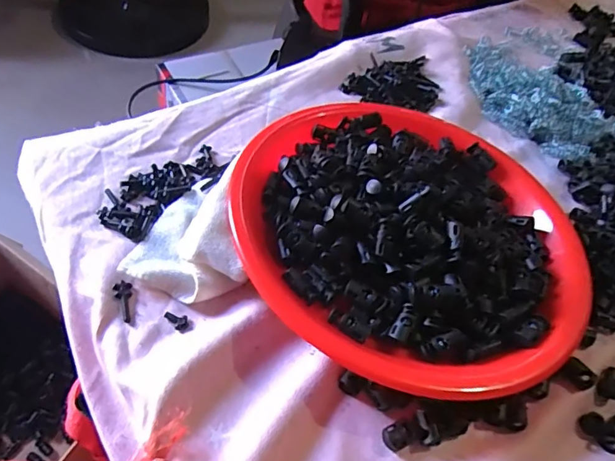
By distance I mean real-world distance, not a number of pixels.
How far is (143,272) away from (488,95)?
14.75 inches

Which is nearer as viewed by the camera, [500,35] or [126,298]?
[126,298]

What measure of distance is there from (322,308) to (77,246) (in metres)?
0.177

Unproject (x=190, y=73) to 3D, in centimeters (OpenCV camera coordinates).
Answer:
(-17.0, -22.9, 69.4)

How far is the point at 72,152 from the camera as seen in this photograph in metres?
0.379

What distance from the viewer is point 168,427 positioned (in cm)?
26.5

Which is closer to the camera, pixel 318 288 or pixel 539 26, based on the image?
pixel 318 288

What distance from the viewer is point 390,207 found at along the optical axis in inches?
13.56

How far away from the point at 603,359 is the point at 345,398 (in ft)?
0.605

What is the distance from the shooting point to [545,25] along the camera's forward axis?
60.6 cm

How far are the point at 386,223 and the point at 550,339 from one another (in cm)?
12.5

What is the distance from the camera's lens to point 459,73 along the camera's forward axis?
51.1cm

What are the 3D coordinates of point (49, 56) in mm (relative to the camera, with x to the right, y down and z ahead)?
(-673, -455, 1216)

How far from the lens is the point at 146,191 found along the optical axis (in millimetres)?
367

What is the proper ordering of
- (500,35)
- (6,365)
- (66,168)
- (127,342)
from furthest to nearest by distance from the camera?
(6,365), (500,35), (66,168), (127,342)

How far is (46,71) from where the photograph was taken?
1.225 metres

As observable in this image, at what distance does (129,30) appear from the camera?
124.3cm

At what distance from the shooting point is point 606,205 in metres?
0.426

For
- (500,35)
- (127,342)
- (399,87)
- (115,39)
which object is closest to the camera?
(127,342)

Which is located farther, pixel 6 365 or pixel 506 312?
pixel 6 365

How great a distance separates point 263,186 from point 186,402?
0.534 feet

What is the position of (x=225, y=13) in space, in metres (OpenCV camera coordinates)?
(-0.269, -0.712, 1.576)

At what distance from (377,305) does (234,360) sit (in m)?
0.097
